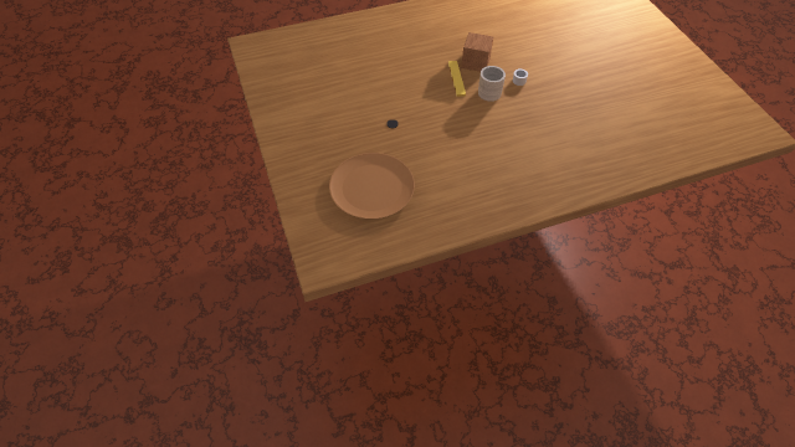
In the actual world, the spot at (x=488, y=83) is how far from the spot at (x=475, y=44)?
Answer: 12.5 cm
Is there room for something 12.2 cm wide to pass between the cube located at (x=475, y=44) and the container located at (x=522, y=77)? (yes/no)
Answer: No
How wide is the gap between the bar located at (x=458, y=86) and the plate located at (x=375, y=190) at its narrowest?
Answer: 23.8 cm
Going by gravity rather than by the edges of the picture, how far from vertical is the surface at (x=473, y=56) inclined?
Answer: 1 degree
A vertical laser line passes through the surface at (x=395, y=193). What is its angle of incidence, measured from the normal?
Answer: 2 degrees
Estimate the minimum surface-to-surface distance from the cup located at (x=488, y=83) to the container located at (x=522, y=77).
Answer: 4.0 cm
